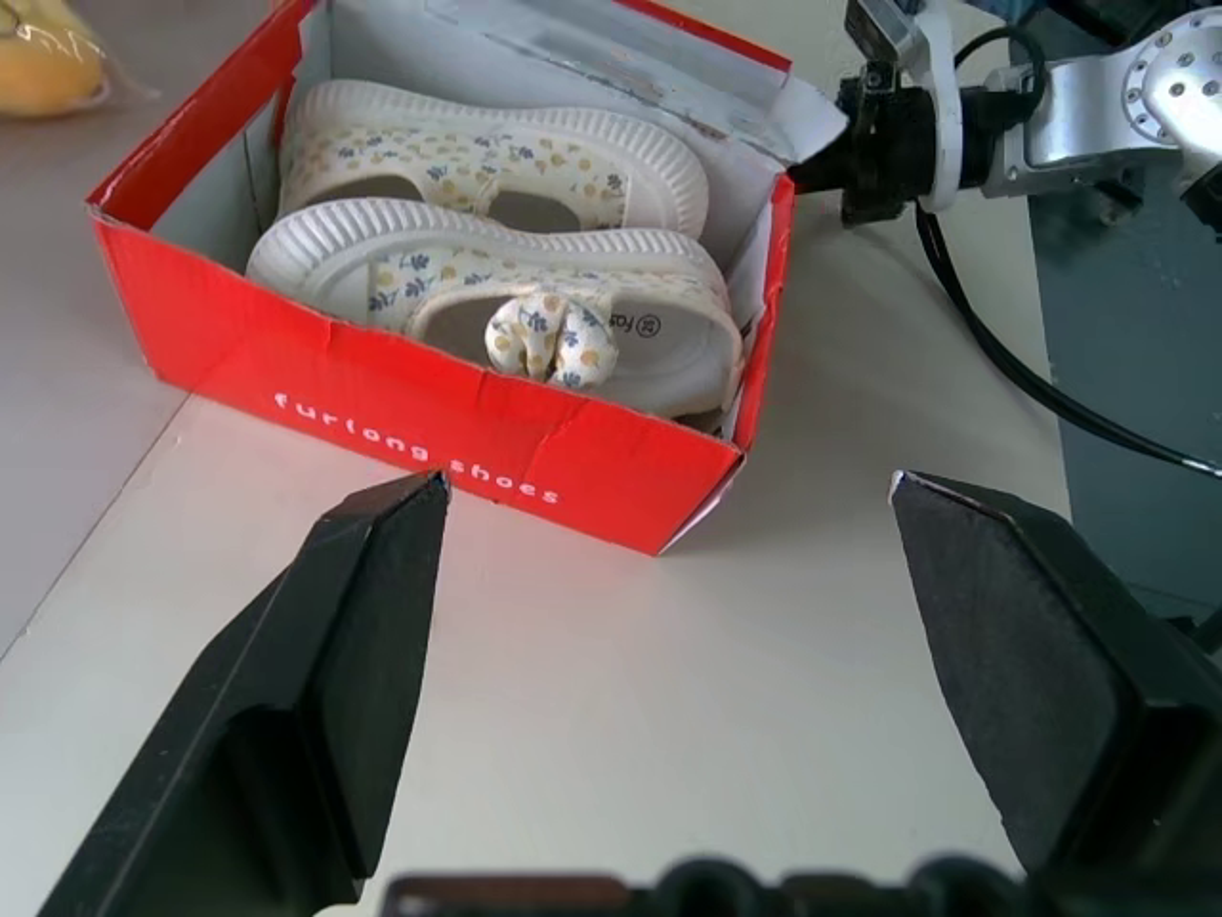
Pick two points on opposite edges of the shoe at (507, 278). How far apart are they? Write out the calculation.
Actual size ≈ 14.6 cm
Edges: (287, 216), (741, 345)
Apparent size = sqrt((741 - 287)^2 + (345 - 216)^2) = 472 px
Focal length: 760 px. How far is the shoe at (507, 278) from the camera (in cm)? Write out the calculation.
Depth = focal length * actual size / apparent size = 760 * 14.6 / 472 = 23.5 cm
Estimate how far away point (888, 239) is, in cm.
41.4
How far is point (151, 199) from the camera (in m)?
0.219
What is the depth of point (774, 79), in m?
0.319
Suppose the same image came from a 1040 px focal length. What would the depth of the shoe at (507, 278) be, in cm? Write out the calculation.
Depth = focal length * actual size / apparent size = 1040 * 14.6 / 472 = 32.2 cm
